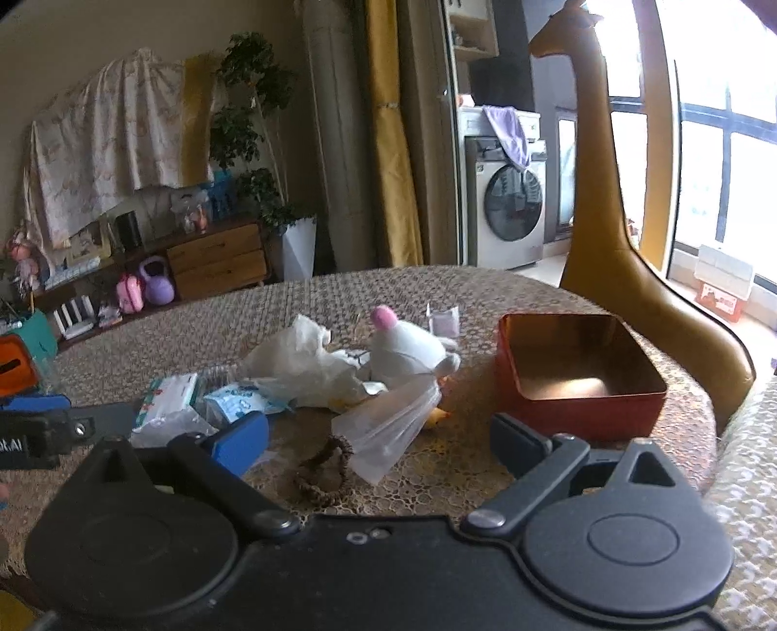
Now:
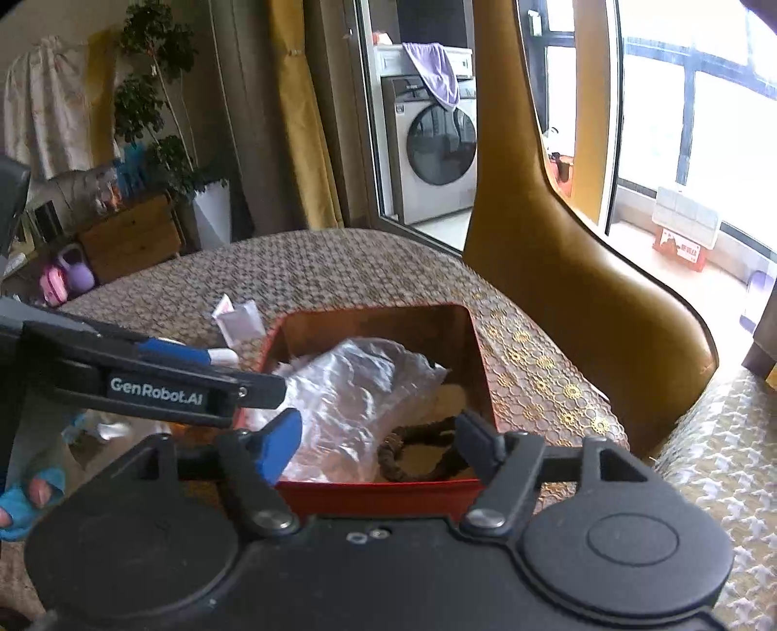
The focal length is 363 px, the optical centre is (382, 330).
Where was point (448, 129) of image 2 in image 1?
[516, 189]
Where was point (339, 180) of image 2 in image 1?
[423, 230]
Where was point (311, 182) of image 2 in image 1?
[399, 229]
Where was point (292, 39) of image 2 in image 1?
[389, 93]
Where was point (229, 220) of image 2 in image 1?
[313, 258]
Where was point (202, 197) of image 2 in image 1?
[292, 231]
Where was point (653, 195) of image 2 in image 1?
[696, 253]
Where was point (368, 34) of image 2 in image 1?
[456, 96]
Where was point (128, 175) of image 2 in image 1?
[215, 200]
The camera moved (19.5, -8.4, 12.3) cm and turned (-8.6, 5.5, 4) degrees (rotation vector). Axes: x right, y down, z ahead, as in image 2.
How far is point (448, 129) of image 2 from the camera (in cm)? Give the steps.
Same point in image 1: (516, 189)
Lens distortion: too large to triangulate
Estimated depth ≈ 161.7 cm
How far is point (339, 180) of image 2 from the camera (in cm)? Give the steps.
Same point in image 1: (423, 230)
Lens distortion: too large to triangulate
Estimated depth ≈ 155.5 cm
